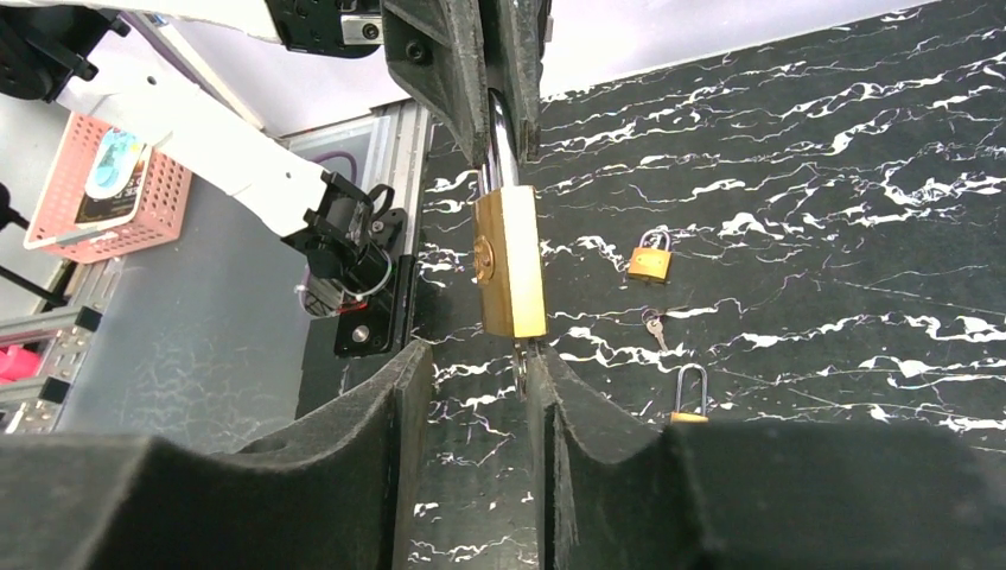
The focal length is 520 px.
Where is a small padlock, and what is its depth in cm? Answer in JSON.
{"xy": [651, 258], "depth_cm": 51.0}
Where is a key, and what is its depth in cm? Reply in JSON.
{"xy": [655, 325], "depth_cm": 48.6}
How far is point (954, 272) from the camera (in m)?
0.431
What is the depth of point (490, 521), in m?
0.444
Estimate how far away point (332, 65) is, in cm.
72.1
